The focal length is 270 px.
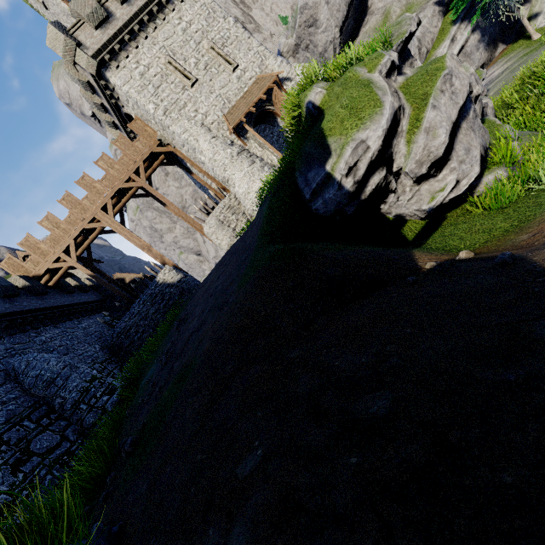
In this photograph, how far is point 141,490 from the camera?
159 inches

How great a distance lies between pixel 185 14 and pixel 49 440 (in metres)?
27.1

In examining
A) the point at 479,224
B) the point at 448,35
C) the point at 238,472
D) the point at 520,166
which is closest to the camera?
the point at 238,472

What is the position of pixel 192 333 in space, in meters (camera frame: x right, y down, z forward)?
(-2.57, 1.97, 8.80)

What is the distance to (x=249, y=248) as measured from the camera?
1047cm

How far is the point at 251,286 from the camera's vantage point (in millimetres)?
6809

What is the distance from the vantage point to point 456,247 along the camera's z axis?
20.7 feet

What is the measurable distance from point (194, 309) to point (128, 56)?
18989 mm

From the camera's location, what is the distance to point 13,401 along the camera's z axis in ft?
35.7

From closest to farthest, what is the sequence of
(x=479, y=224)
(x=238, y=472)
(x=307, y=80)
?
(x=238, y=472) → (x=479, y=224) → (x=307, y=80)

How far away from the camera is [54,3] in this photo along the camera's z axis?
21766 millimetres

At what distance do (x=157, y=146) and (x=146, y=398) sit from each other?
68.6 ft

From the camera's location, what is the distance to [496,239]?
5906 millimetres

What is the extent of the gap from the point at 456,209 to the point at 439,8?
25.4 meters

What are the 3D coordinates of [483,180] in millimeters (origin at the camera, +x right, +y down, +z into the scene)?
(5946, -2607, 7688)

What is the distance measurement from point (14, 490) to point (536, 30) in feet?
125

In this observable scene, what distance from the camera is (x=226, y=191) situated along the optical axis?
23078mm

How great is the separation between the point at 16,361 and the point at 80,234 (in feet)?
40.1

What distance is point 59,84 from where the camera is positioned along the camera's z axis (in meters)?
66.9

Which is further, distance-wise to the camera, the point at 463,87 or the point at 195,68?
the point at 195,68

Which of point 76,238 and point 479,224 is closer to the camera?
point 479,224

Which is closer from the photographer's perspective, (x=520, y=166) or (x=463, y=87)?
(x=463, y=87)

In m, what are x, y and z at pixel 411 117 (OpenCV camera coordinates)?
(3.55, -3.96, 6.95)
